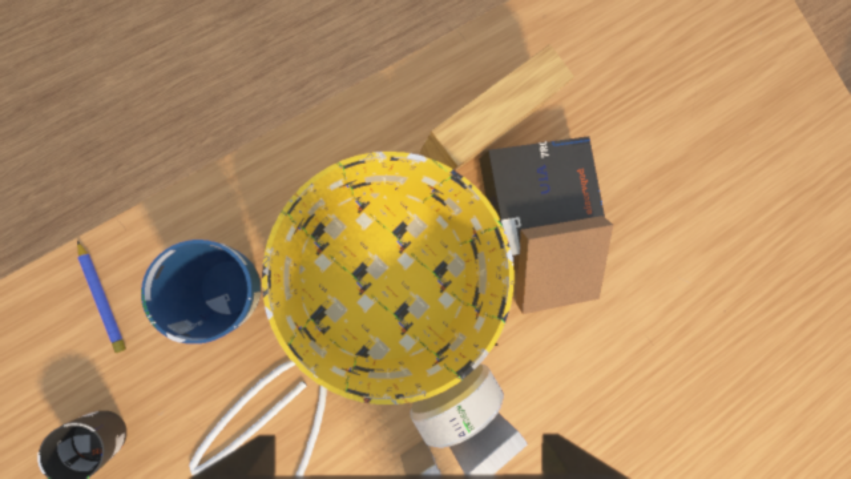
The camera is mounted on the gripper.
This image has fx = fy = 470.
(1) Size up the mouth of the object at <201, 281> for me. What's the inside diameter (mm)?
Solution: Around 73 millimetres
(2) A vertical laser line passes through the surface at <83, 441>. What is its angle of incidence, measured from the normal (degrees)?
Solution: Around 1 degree
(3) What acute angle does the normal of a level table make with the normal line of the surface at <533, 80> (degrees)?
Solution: Around 0 degrees
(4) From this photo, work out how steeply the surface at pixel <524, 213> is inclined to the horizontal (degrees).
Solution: Around 0 degrees
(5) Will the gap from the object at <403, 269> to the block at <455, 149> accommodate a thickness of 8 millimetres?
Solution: Yes
